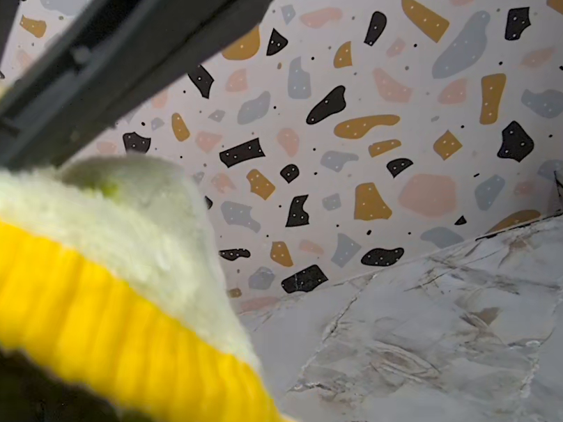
Give the 3D distance separating pixel (35,417) and the marbled desk seen at (545,399).
=> about 42.6 centimetres
Please identify which of the marbled desk seen at (545,399) and pixel (119,265) is nearest the camera.
=> pixel (119,265)
closer to camera: pixel (35,417) or pixel (211,142)?
=> pixel (35,417)
is pixel (152,18) nearer to camera compared to pixel (505,391)
=> yes
what is distance between pixel (119,265) and pixel (211,142)
=> about 55.8 centimetres
